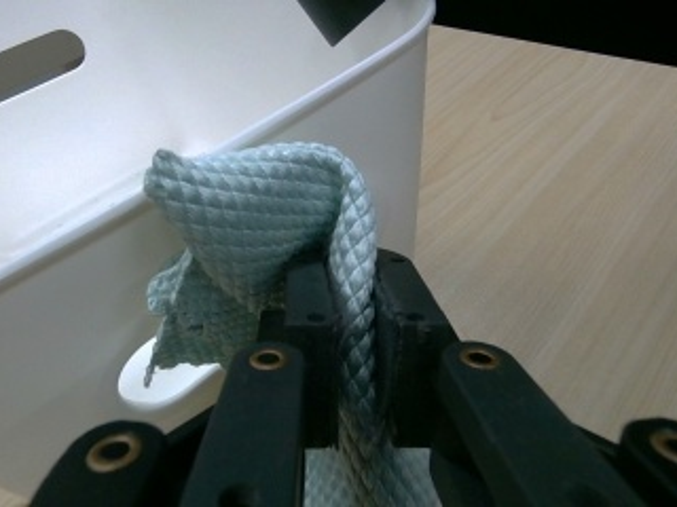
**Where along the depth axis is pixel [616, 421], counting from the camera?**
about 19 cm

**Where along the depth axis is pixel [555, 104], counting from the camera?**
about 35 cm

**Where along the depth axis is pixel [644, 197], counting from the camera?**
about 27 cm

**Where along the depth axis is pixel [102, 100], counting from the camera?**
about 29 cm

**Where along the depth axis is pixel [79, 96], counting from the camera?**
about 28 cm

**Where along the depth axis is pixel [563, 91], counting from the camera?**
about 36 cm

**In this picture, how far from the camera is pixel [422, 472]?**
about 9 cm

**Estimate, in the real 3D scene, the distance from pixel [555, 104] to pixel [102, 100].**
about 32 cm

